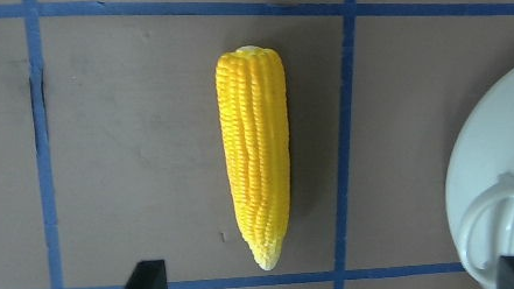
Compute the real length of the corn.
183 mm
check: width of the corn < 23 mm? True or false?
false
